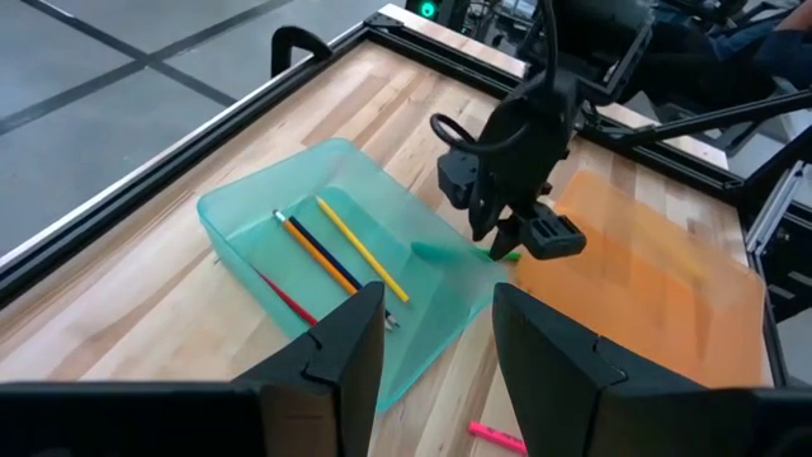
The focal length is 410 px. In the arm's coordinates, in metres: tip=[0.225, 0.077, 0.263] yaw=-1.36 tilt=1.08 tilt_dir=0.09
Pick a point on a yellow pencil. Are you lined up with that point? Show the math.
Yellow pencil: at (362, 248)
Spot straight below the gripper: below the image
Gap right in the image ~ -0.005 m
Gap up in the image ~ 0.233 m
Image right, in the arm's axes = (cos(yaw), sin(yaw)) = (cos(-1.36), sin(-1.36)) = (0.209, -0.978)
Image up, in the arm's axes = (-sin(yaw), cos(yaw)) = (0.978, 0.209)
Move = gap right * image right + gap up * image up = -0.005 * (0.209, -0.978) + 0.233 * (0.978, 0.209) = (0.227, 0.054) m
New position = tip + move = (0.225, 0.077) + (0.227, 0.054) = (0.452, 0.131) m
Length of the move = sqrt(0.227**2 + 0.054**2) = 0.233 m
Lined up (within 0.02 m)? 0.233 >= 0.02, so no
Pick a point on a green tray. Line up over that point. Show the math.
Green tray: at (255, 210)
Spot straight below the gripper: below the image
Gap right in the image ~ -0.126 m
Gap up in the image ~ 0.253 m
Image right, in the arm's axes = (cos(yaw), sin(yaw)) = (cos(-1.36), sin(-1.36)) = (0.209, -0.978)
Image up, in the arm's axes = (-sin(yaw), cos(yaw)) = (0.978, 0.209)
Move = gap right * image right + gap up * image up = -0.126 * (0.209, -0.978) + 0.253 * (0.978, 0.209) = (0.221, 0.176) m
New position = tip + move = (0.225, 0.077) + (0.221, 0.176) = (0.446, 0.253) m
Length of the move = sqrt(0.221**2 + 0.176**2) = 0.283 m
Lined up before moving (within 0.02 m)? 0.283 >= 0.02, so no
